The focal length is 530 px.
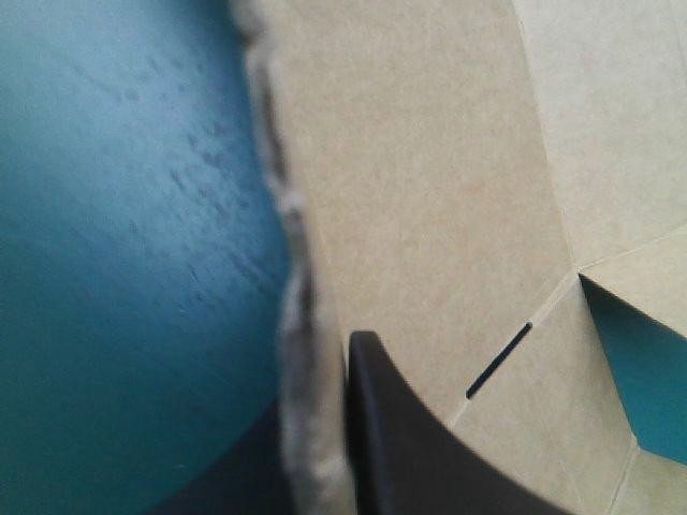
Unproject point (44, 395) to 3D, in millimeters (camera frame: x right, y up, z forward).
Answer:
(-136, -76, 248)

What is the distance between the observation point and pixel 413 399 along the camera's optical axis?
3.46 inches

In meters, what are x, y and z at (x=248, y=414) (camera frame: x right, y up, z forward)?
(-0.044, -0.090, 0.262)

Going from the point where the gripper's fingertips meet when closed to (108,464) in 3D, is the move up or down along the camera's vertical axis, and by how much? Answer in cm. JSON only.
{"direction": "down", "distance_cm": 7.7}

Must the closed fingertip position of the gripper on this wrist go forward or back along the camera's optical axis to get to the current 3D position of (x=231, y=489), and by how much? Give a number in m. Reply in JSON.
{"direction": "back", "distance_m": 0.057}

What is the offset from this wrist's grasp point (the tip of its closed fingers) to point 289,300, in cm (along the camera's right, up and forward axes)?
(-2.7, -0.4, 14.8)

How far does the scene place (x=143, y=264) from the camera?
0.849ft

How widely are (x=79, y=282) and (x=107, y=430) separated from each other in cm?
7.1

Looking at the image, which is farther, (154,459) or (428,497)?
(154,459)

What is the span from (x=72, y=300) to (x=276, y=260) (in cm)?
9.7

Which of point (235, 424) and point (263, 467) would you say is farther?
point (235, 424)

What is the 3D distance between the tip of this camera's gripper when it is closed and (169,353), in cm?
16.4

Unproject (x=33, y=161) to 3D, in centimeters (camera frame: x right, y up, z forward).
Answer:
(-14.4, 3.3, 25.3)

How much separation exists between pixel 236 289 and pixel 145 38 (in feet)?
0.43

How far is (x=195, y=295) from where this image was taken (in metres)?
0.26

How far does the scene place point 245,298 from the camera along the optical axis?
265 mm

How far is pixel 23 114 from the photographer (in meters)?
0.25

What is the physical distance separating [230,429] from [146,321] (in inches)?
2.62

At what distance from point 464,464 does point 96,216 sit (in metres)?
0.23

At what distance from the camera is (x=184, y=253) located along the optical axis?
0.860 ft

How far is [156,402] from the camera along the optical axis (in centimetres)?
25.5

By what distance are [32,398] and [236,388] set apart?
3.62 inches

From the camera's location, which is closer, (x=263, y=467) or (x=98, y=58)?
(x=263, y=467)

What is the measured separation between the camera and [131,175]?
26.0 cm

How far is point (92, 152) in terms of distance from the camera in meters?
0.26
